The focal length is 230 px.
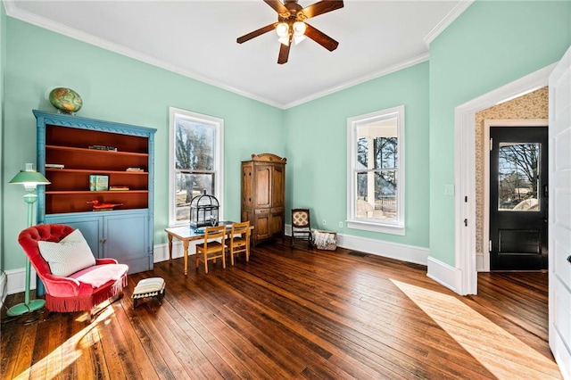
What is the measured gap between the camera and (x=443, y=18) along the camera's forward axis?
2863 millimetres

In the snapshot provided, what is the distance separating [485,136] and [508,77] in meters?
1.56

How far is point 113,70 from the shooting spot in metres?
3.45

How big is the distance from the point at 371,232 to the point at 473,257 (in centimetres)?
174

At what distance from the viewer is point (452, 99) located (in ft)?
9.37

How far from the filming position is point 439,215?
310 centimetres

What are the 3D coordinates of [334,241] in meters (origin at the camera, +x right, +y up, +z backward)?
(0.96, -1.01, -4.58)

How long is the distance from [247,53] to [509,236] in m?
4.82

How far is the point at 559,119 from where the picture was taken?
1.66 meters

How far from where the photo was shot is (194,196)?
4355 millimetres

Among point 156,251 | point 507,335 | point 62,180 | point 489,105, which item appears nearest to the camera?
point 507,335

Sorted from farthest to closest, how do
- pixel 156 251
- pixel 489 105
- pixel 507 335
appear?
pixel 156 251
pixel 489 105
pixel 507 335

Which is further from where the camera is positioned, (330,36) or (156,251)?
(156,251)

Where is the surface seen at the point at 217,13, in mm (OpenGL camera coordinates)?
(-821, 2119, -2805)

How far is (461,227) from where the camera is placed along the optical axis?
2.78 m

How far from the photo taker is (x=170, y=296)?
2.70 meters

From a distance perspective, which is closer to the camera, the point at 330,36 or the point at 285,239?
the point at 330,36

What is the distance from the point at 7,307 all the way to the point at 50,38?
3.21m

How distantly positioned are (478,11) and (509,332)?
125 inches

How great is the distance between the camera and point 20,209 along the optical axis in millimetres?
2805

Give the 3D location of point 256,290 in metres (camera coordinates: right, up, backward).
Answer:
(-0.36, -1.23, -2.87)

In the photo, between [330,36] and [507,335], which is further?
[330,36]

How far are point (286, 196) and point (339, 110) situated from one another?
2.36 meters
